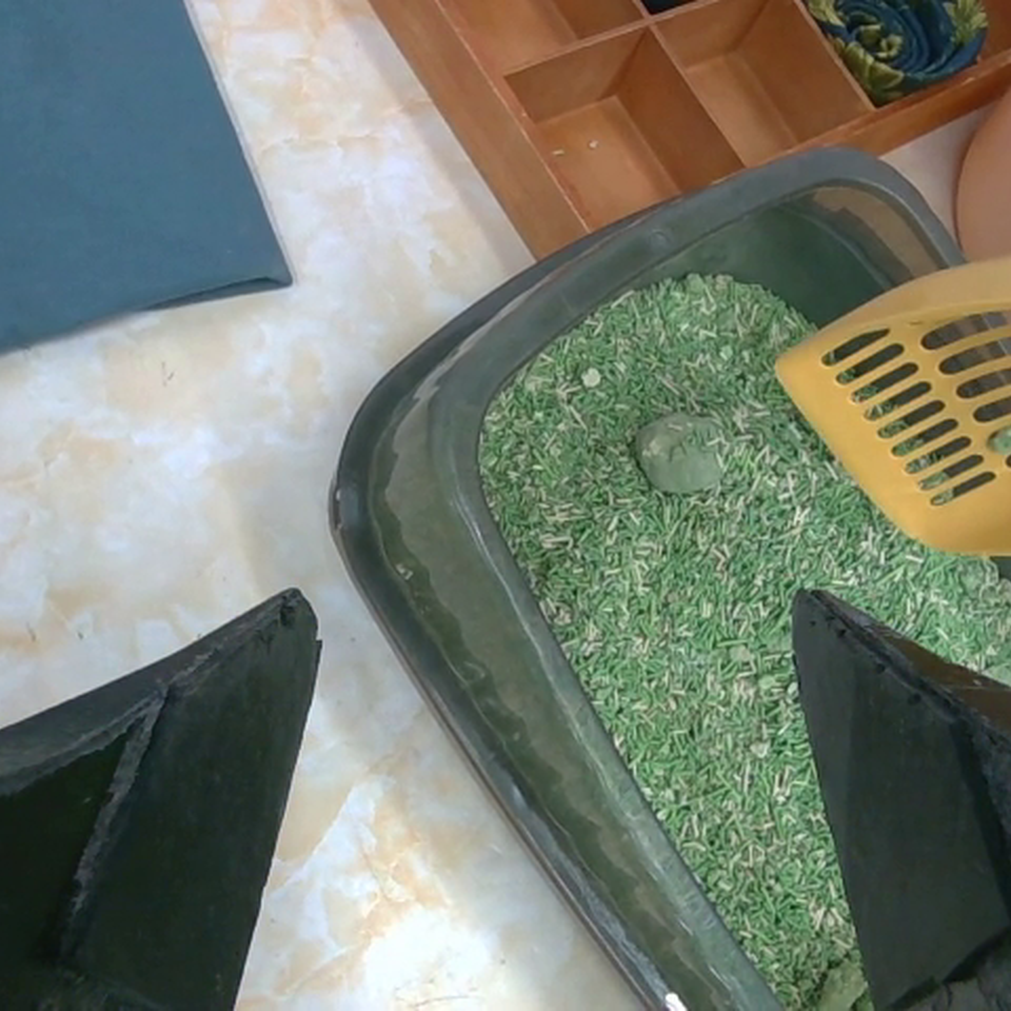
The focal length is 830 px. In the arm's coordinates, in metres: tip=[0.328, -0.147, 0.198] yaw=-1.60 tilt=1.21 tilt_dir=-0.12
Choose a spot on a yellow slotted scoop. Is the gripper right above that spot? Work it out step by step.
Yellow slotted scoop: pixel (944, 426)
Going straight down, the gripper lands at: (476, 682)
Error right in the image ≈ 0.139 m
Error up in the image ≈ 0.077 m
Image right, in the arm's axes = (cos(yaw), sin(yaw)) = (cos(-1.60), sin(-1.60)) = (-0.029, -1.000)
Image up, in the arm's axes = (-sin(yaw), cos(yaw)) = (1.000, -0.029)
Move = error right × image right + error up × image up = 0.139 × (-0.029, -1.000) + 0.077 × (1.000, -0.029) = (0.073, -0.141) m
Goal = tip + move = (0.328, -0.147) + (0.073, -0.141) = (0.401, -0.288) m
Distance to move = √(0.073² + (-0.141)²) = 0.159 m
Lined up (within 0.02 m)? 0.159 ≥ 0.02, so no
